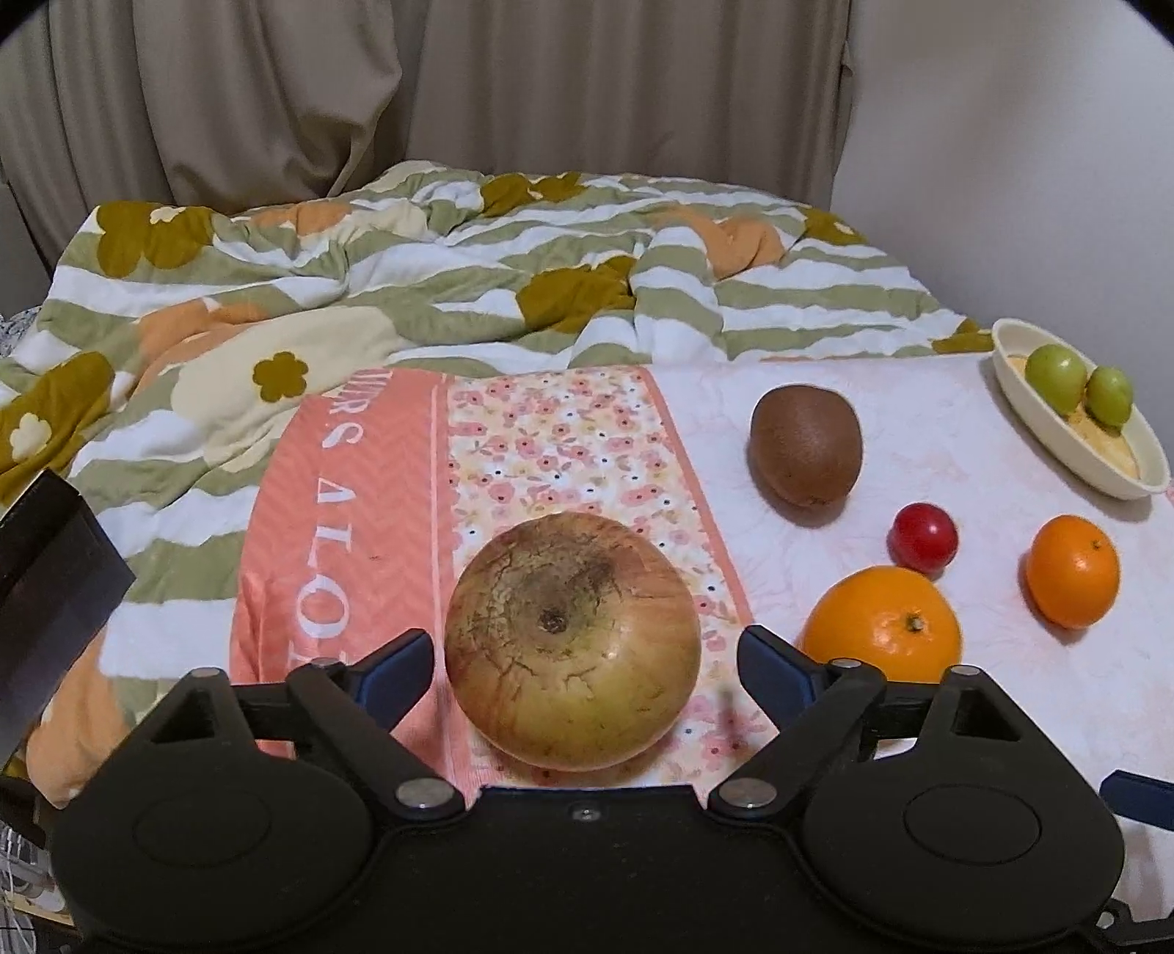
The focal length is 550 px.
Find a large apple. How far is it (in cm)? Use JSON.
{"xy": [572, 634], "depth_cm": 12.8}
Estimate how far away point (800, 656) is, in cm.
11.8
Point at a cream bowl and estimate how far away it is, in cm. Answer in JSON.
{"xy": [1017, 339], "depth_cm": 34.9}
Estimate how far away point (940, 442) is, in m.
0.277
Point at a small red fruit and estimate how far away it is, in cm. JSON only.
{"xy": [923, 538], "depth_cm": 20.4}
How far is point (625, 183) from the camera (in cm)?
104.4
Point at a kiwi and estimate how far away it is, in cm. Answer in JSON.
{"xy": [805, 432], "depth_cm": 22.0}
